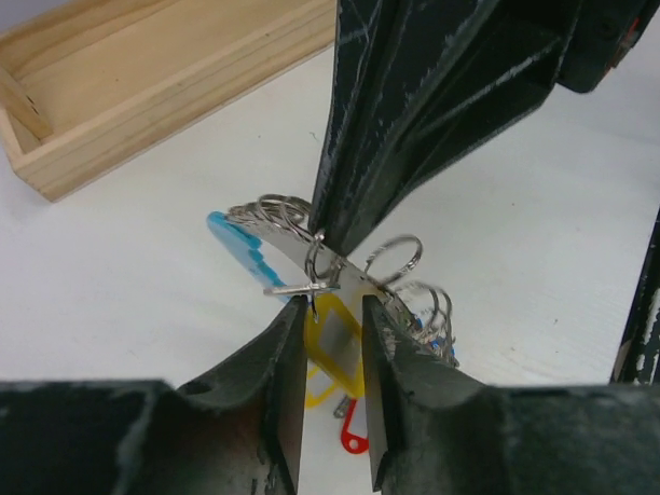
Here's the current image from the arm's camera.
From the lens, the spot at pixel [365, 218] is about 115 mm away.
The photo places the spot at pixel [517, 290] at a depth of 320 mm.
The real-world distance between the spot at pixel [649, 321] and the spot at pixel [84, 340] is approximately 438 mm.
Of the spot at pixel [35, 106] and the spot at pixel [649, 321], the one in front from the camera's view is the spot at pixel [649, 321].
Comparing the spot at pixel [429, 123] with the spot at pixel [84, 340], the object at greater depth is the spot at pixel [84, 340].
